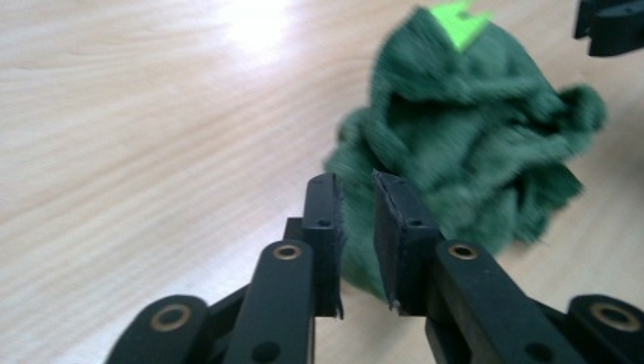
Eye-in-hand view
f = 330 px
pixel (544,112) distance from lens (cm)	16.0
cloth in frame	True
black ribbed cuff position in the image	Not in this picture
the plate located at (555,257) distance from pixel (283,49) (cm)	Not in frame
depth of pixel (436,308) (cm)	7.3
